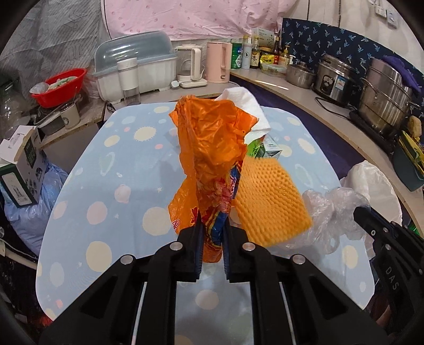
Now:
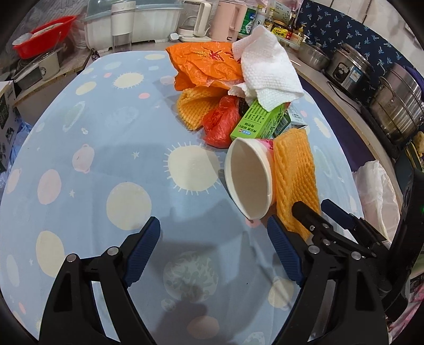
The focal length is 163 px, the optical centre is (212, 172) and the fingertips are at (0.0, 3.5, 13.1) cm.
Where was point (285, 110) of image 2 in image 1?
[260, 143]
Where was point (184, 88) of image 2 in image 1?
[185, 142]
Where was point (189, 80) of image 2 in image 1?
[188, 137]
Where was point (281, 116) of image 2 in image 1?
[258, 149]
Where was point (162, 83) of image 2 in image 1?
[171, 135]
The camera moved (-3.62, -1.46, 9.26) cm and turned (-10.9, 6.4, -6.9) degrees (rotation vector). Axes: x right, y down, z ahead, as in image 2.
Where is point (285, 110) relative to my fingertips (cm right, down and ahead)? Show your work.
Match in image 1: (260, 143)
Lens distortion: too large to triangulate
Depth: about 21.0 cm
Right of the camera: about 10.7 cm
Down from the camera: about -9.1 cm
From the fingertips = (right, down, depth) - fingertips = (10.7, -9.1, 21.0) - (0.0, 3.5, 13.1) = (10.7, -12.6, 7.9) cm
Between the fingers? no
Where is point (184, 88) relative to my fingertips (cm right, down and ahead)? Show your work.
Match in image 1: (185, 142)
Lens distortion: too large to triangulate
Depth: about 19.7 cm
Right of the camera: about -3.8 cm
Down from the camera: about -11.2 cm
From the fingertips = (right, down, depth) - fingertips = (-3.8, -11.2, 19.7) - (0.0, 3.5, 13.1) = (-3.8, -14.7, 6.6) cm
Between the fingers? no
